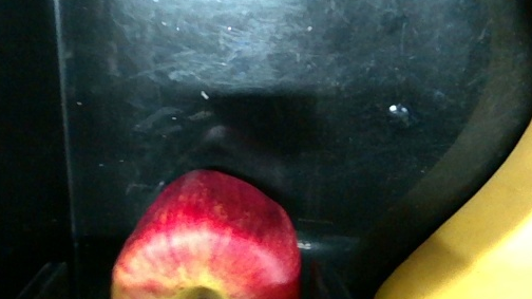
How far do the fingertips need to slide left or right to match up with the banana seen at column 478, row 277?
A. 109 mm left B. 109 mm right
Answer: B. 109 mm right
